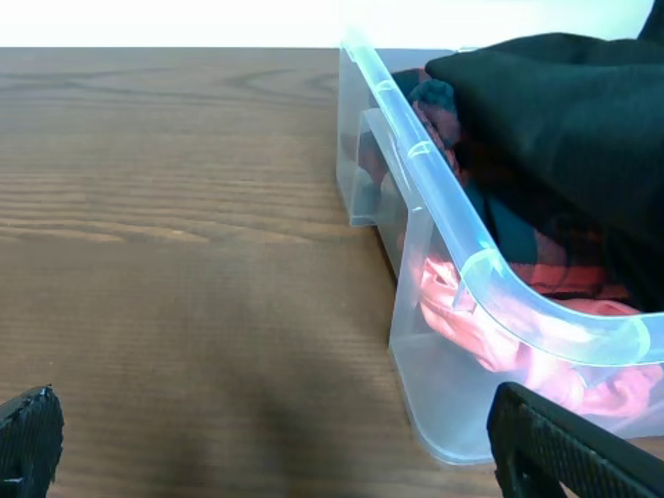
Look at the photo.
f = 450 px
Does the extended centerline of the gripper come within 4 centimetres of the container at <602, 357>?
no

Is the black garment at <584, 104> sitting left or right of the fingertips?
right

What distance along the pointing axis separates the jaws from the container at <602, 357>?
0.021 metres

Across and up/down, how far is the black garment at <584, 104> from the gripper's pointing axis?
right by 0.120 metres; up by 0.048 metres

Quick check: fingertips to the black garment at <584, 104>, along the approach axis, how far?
0.103 metres

